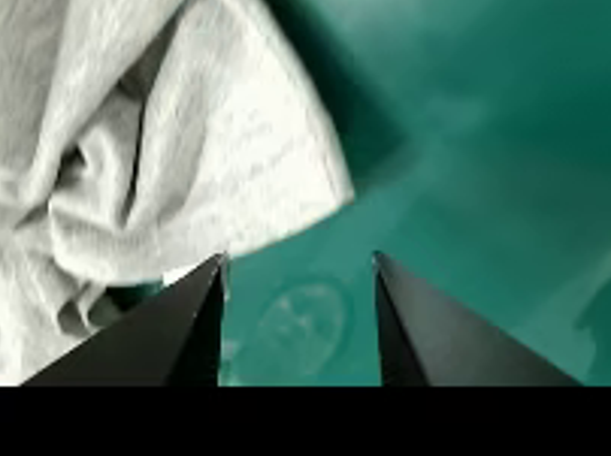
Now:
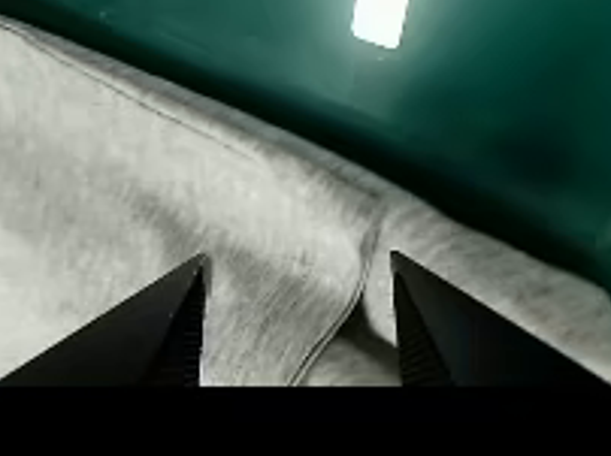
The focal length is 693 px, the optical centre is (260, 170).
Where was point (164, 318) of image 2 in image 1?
on the gripper
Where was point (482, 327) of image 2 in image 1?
on the gripper
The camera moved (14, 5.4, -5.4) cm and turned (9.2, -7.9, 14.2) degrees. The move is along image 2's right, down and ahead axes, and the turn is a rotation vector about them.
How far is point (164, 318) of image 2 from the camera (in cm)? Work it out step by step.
Match in image 1: it moves with the camera, so can't triangulate
Depth by eye: about 12.8 cm
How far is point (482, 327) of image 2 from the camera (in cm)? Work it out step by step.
Match in image 1: it moves with the camera, so can't triangulate
Depth by eye: about 12.7 cm
